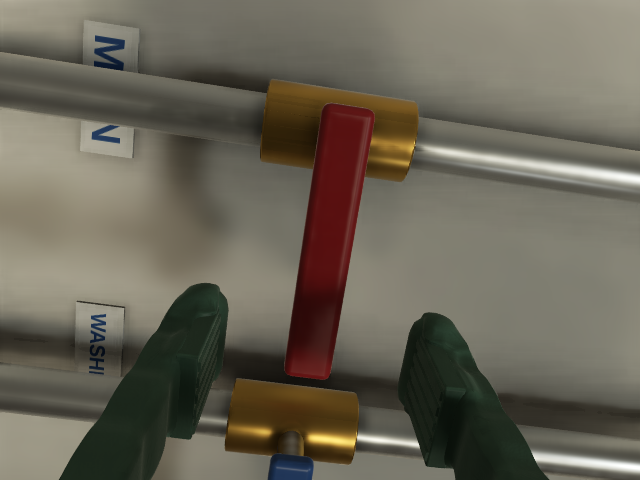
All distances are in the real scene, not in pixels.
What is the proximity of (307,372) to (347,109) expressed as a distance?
0.097 meters

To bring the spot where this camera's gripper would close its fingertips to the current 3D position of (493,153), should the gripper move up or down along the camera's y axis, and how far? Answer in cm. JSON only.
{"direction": "up", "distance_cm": 7.0}

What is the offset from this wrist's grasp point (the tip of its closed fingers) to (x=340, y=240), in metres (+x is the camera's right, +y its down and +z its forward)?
(0.009, -0.035, 0.012)

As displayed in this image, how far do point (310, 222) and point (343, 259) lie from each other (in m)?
0.018

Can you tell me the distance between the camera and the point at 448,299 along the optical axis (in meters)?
0.285

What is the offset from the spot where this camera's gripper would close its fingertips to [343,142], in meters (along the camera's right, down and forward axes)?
(0.009, -0.067, 0.002)

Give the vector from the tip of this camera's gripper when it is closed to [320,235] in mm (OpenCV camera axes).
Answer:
(2, -37, 11)

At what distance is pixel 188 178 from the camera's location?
0.866ft

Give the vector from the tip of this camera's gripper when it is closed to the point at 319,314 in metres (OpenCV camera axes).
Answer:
(0.001, -0.008, 0.019)

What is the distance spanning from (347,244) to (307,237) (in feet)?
0.047

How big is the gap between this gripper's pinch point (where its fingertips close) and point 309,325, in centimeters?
2.1

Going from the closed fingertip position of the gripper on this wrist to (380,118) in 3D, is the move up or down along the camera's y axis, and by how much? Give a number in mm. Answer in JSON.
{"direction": "up", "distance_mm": 82}

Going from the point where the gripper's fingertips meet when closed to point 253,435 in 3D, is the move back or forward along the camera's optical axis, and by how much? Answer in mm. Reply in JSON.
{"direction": "forward", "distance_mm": 67}

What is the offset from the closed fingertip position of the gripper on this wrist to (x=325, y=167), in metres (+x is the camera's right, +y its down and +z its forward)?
(0.003, -0.059, 0.005)

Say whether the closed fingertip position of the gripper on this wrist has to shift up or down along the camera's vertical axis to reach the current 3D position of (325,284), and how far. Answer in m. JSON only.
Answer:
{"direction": "up", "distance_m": 0.019}

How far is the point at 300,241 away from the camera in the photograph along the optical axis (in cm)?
27.4

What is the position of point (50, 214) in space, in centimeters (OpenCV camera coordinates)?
(-13.6, -1.3, 26.8)

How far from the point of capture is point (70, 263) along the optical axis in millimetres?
275

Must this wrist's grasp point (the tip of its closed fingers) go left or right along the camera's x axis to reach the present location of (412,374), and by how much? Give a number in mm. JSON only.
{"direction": "right", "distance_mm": 31}

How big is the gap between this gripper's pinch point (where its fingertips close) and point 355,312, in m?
0.115
